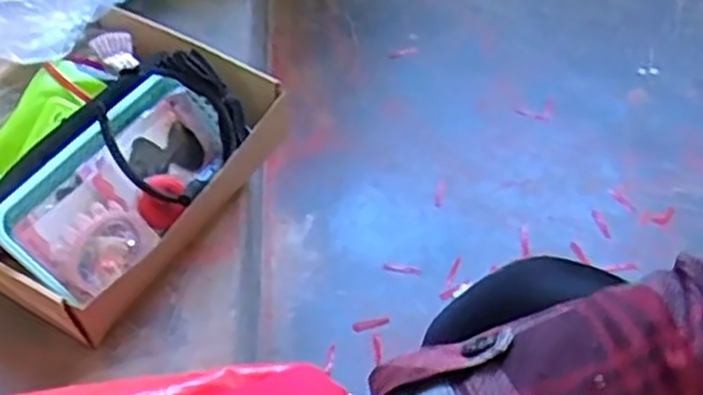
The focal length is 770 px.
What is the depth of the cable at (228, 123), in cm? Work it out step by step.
Edges: (111, 87), (191, 201)
Actual size ≈ 13.9 cm
Size in pixels = √((191 − 111)² + (201 − 87)²) = 139 px
Depth = focal length × actual size / size in pixels = 770 × 13.9 / 139 = 77.0 cm
